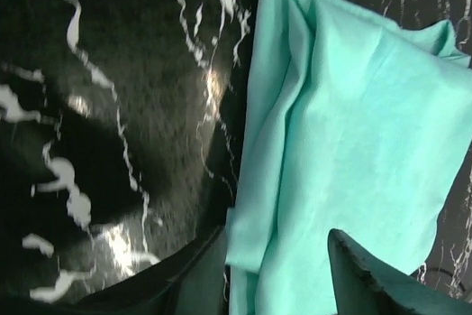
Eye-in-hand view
Judging by eye, the turquoise cloth at (365, 106) is 19.8 centimeters from the camera.
Compared with the fingertips, the turquoise cloth at (365, 106) sits off to the side by 4.9 centimeters to the right.
